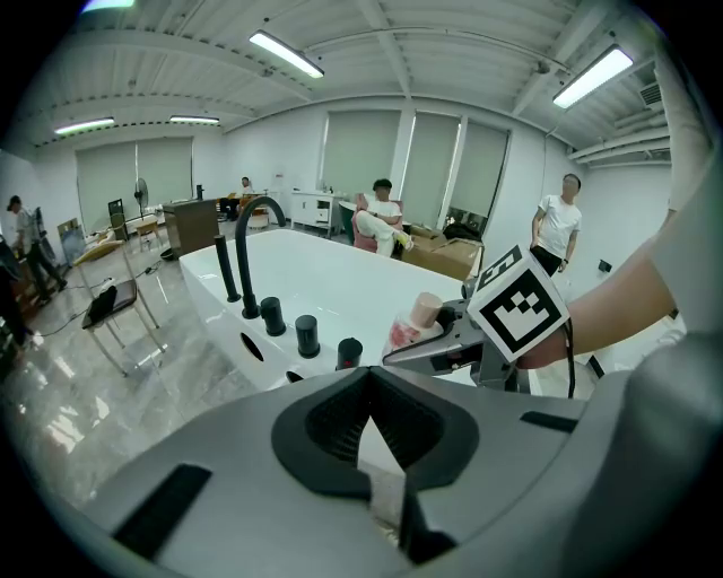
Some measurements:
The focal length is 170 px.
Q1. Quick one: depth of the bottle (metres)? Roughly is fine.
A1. 0.2 m

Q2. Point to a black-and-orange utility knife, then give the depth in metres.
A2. not visible

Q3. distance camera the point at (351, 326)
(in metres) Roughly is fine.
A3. 1.1 m

